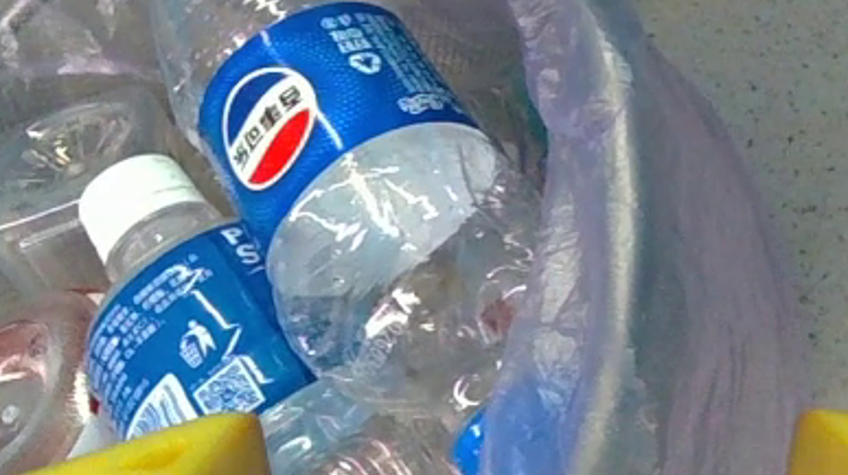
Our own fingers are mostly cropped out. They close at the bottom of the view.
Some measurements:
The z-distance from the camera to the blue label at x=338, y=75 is 18.2 cm.
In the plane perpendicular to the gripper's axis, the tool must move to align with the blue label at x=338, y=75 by 3.9 cm to the left and 0.4 cm up.
